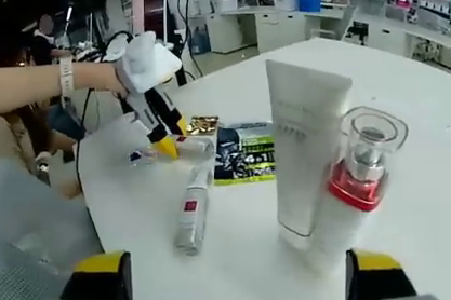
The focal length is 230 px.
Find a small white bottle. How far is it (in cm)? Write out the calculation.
Position in the image: (195, 203)
Edge pixels: (181, 205), (207, 211)
Span in the image = √((207 - 181)² + (211 - 205)²) = 27 px
True span ≈ 3.1 cm
Depth = focal length · true span / span in the image = 230 · 3.1 / 27 = 26.4 cm
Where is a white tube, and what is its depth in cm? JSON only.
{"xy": [308, 97], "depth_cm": 12.9}
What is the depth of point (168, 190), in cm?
32.3
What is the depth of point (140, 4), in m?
0.609
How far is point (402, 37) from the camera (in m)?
1.530
